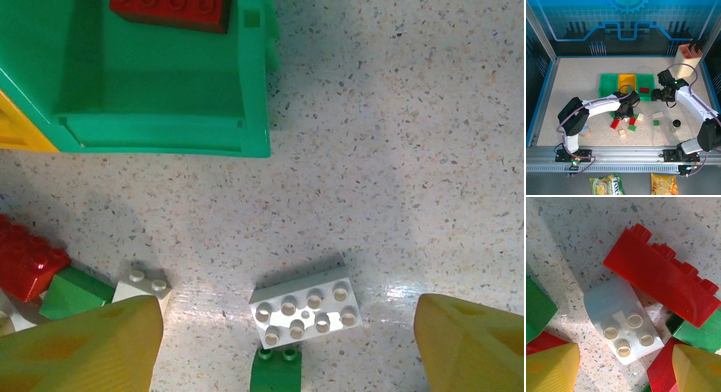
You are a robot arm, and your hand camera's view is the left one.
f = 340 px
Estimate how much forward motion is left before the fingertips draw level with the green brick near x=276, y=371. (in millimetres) 73 mm along the approach axis.
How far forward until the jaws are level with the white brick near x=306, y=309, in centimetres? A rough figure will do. Still 8 cm.
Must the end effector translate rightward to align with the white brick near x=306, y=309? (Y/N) Y
